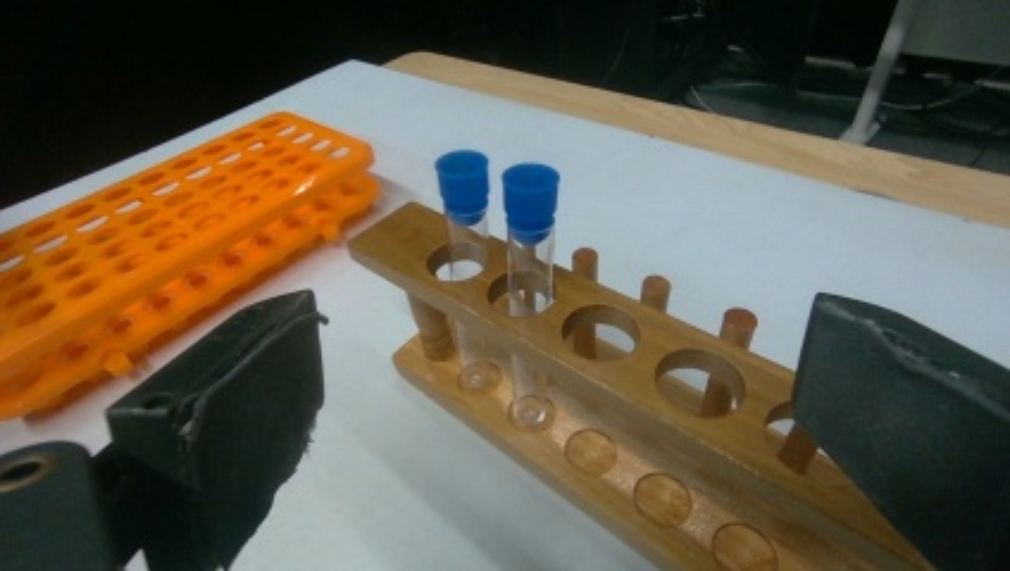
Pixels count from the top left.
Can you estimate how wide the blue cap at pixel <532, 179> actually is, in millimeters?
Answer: That'd be about 14 mm.
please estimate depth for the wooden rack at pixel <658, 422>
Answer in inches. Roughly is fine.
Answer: Looks like 5 in.
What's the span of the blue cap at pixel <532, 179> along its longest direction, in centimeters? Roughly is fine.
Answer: Maybe 2 cm.
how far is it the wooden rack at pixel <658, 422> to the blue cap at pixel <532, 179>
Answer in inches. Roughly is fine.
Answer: Just about 3 in.
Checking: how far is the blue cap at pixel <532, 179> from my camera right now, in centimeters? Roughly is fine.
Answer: 14 cm, roughly.
